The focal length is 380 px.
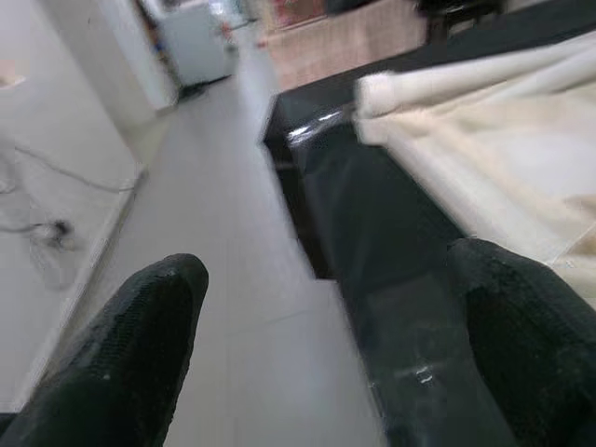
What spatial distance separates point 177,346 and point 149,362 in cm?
1.1

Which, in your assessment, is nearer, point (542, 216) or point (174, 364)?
point (174, 364)

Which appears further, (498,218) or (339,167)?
(339,167)

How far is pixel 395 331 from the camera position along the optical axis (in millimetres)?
254

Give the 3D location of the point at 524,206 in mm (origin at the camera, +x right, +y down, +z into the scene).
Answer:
(160, -14, 276)

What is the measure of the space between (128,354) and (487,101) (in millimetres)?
430

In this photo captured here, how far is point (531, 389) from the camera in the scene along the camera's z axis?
66 millimetres

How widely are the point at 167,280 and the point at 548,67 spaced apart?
1.538ft

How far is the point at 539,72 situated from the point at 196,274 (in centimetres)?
45.0

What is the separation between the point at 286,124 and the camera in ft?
1.970

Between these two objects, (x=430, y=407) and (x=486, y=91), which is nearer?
(x=430, y=407)

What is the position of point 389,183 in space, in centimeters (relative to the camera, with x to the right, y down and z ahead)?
(8.7, -4.2, 38.7)

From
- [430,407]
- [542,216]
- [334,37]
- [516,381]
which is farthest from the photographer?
[334,37]

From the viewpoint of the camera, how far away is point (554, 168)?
305 mm

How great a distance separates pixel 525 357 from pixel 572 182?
0.275m

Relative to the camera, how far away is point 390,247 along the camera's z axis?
1.039 feet

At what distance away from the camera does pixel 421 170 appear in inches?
14.23

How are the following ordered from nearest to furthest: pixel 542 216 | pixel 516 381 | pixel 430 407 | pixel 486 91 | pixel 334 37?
pixel 516 381
pixel 430 407
pixel 542 216
pixel 486 91
pixel 334 37

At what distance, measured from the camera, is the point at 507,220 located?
27.1 centimetres

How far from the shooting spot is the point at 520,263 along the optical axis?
0.078 metres

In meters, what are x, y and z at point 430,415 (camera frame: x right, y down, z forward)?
(0.068, 0.103, 0.206)

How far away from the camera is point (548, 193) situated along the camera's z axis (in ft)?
0.928

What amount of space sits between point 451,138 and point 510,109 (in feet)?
0.220
